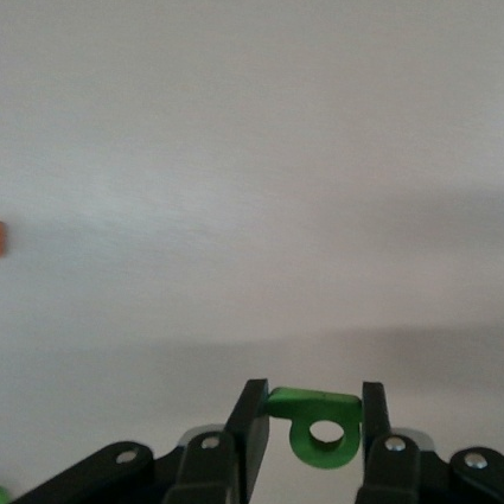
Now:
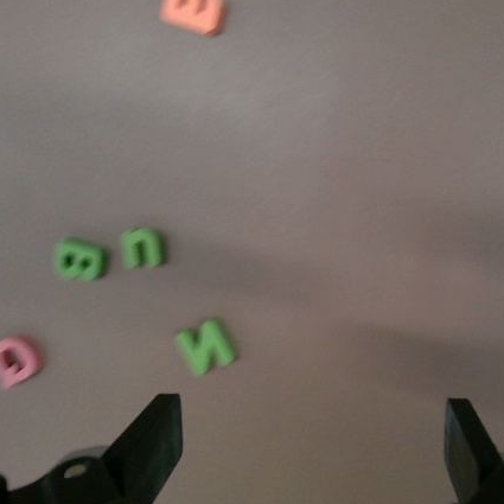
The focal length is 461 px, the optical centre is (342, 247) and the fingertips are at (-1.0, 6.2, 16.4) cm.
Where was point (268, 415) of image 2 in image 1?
out of view
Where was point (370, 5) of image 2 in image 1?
[156, 166]
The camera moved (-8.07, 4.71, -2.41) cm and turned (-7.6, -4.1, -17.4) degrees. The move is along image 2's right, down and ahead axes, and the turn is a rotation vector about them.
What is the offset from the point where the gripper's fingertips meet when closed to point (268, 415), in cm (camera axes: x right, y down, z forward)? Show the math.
In image 1: out of view, so can't triangulate
Depth by eye ≈ 31.5 cm
Right of the camera = (x - centre x) * depth / focal length = (268 - 342) * 31.5 / 461 = -5.1 cm
Down from the camera = (y - centre y) * depth / focal length = (415 - 247) * 31.5 / 461 = 11.5 cm
From the fingertips = (right, down, depth) - fingertips = (-5.1, 11.5, 31.5) - (-1.0, 6.2, 16.4) = (-4.1, 5.3, 15.1) cm
Between the fingers? no
